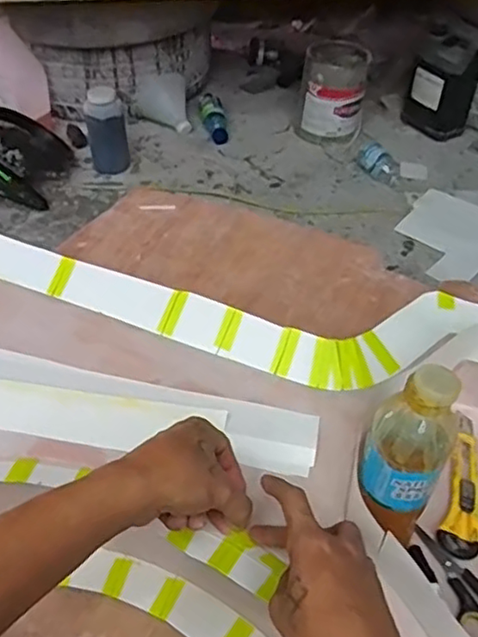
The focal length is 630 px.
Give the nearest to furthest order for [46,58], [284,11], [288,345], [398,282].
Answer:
[288,345]
[398,282]
[46,58]
[284,11]

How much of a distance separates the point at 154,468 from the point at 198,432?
2.47 inches

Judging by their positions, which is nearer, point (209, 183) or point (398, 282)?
point (398, 282)

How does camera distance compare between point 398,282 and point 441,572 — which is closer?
point 441,572

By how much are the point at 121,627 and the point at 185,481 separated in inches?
9.87

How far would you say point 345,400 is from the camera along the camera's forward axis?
597mm

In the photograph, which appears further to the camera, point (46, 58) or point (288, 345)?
point (46, 58)

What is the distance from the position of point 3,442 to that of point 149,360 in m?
0.159

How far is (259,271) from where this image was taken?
3.093 feet

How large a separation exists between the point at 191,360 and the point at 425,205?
104.3cm

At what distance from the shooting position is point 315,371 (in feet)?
2.003

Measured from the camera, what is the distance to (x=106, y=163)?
1.608 meters

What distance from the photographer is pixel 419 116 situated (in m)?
1.780

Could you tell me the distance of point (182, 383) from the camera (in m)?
0.602

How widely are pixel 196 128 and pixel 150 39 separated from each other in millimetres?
246

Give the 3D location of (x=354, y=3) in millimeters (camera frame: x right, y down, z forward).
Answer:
(408, -1120, 2344)

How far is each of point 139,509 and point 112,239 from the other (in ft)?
2.206

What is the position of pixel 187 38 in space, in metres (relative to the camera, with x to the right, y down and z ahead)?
(-0.143, -0.764, 1.775)

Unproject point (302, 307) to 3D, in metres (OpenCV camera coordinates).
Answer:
(0.089, -0.014, 0.891)

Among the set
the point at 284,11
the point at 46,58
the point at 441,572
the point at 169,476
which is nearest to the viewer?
the point at 169,476

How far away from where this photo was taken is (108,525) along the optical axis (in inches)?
14.27

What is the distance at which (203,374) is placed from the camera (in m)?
0.614

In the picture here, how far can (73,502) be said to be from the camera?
347mm
